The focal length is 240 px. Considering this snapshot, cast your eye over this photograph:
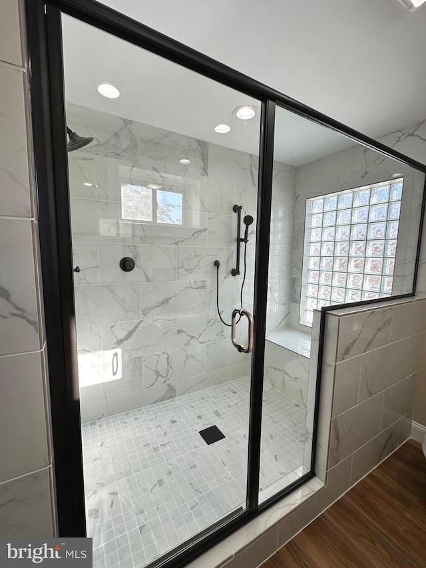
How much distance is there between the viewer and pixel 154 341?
207 centimetres

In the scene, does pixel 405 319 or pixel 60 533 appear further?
pixel 405 319

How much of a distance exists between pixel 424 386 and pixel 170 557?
6.52ft

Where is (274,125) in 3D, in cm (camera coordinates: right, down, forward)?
(26, -67, 100)

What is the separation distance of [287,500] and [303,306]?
1139 millimetres

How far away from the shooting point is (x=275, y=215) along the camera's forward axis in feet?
4.91

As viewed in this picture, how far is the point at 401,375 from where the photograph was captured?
1661mm

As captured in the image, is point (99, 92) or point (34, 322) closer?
point (34, 322)

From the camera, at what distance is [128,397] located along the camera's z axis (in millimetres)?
2008

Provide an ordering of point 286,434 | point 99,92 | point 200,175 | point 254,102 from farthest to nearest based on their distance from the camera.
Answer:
point 200,175
point 286,434
point 99,92
point 254,102

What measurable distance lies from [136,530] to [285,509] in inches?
29.1

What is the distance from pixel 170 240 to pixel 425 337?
6.94 feet

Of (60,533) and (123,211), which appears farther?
(123,211)

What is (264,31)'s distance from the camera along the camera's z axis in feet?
3.48

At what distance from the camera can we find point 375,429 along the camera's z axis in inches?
61.5

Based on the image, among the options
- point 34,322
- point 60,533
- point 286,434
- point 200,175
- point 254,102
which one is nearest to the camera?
point 34,322

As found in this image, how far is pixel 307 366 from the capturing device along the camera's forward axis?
1.50 meters

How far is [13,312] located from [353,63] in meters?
1.80

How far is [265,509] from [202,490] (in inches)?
15.0

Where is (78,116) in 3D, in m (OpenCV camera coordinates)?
(-0.77, -0.96, 1.36)

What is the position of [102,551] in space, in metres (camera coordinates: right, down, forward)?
(-0.50, 1.21, 1.08)

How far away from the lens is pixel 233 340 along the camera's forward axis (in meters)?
1.41

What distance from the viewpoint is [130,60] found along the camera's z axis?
1134 millimetres
